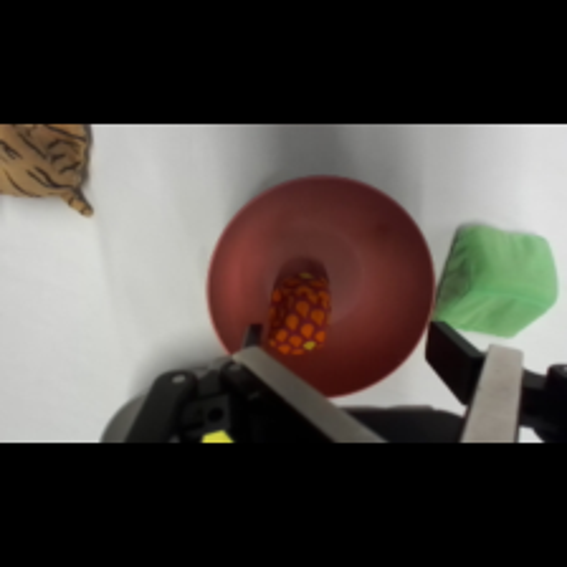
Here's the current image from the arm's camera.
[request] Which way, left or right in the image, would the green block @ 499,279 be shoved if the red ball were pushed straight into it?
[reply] right
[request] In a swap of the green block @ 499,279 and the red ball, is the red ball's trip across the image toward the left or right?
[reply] right
